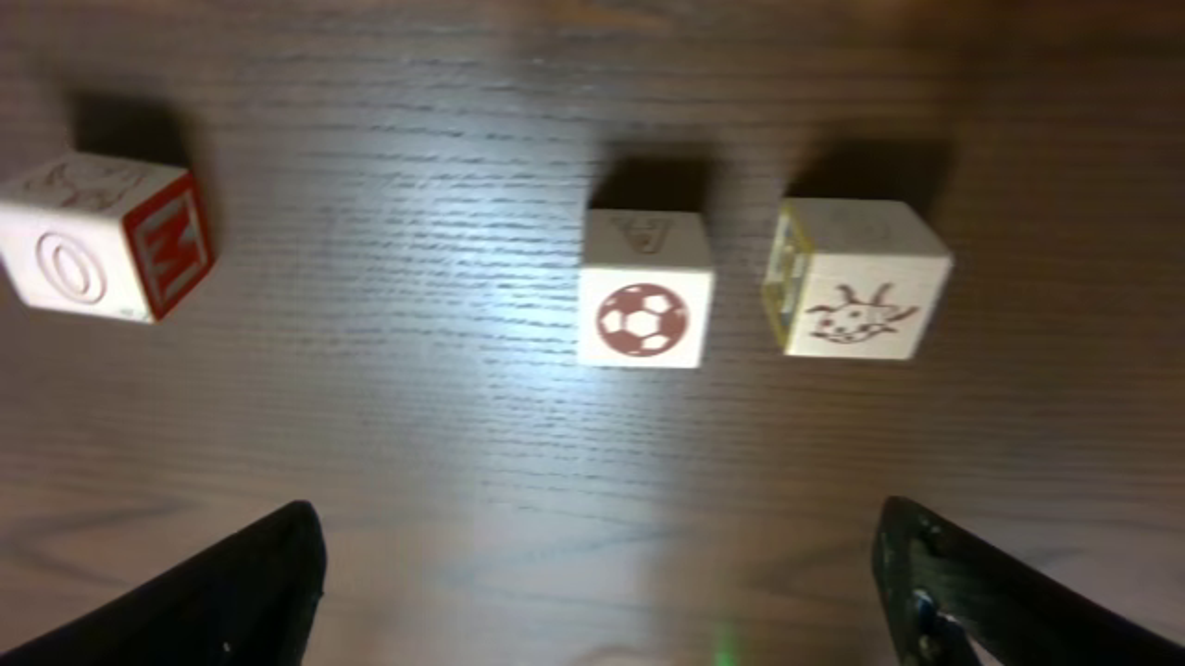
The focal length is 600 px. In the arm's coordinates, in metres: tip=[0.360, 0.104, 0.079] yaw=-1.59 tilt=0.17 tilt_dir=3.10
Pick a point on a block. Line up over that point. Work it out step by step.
Block: at (104, 241)
Spot straight below the gripper: (589, 335)
Error right in the image ≈ -0.109 m
Error up in the image ≈ 0.024 m
Image right, in the arm's axes = (cos(yaw), sin(yaw)) = (cos(-1.59), sin(-1.59)) = (-0.019, -1.000)
Image up, in the arm's axes = (-sin(yaw), cos(yaw)) = (1.000, -0.019)
Move = error right × image right + error up × image up = -0.109 × (-0.019, -1.000) + 0.024 × (1.000, -0.019) = (0.026, 0.109) m
New position = tip + move = (0.360, 0.104) + (0.026, 0.109) = (0.386, 0.213) m
Distance to move = √(0.026² + 0.109²) = 0.112 m
Lined up already (within 0.02 m)? 0.112 ≥ 0.02, so no
